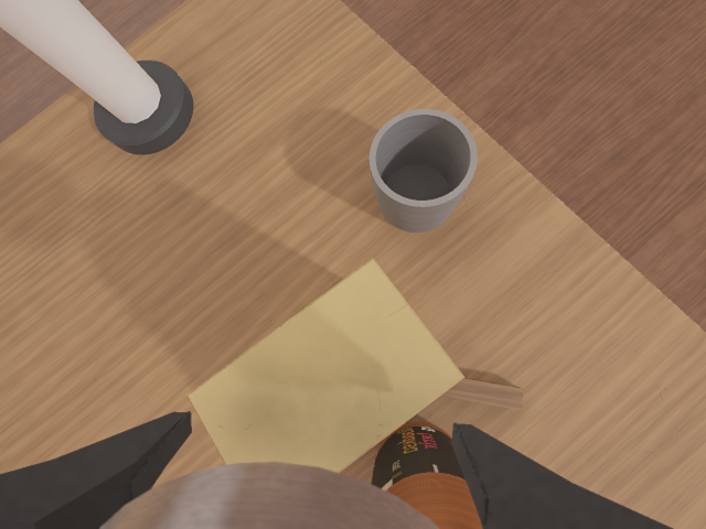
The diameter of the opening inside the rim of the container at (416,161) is 6 centimeters.
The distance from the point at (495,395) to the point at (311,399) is 18 centimeters.
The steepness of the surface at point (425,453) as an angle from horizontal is 90 degrees.
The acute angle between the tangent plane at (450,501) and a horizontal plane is 60 degrees.
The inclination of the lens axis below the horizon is 77 degrees.
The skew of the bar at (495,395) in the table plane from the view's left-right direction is 9 degrees.
